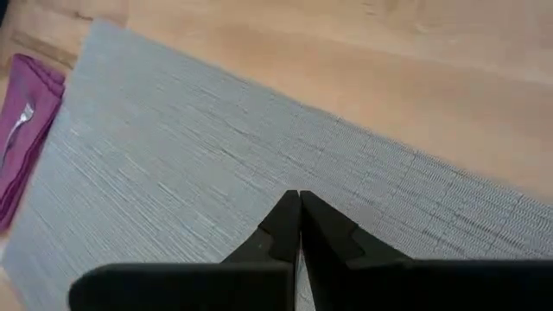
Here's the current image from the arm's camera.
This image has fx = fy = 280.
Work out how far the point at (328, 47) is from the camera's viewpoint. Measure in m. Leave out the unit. 0.207
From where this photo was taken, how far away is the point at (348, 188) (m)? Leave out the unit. 0.188
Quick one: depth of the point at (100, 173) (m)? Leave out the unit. 0.310
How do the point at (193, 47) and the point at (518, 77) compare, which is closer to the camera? point at (518, 77)
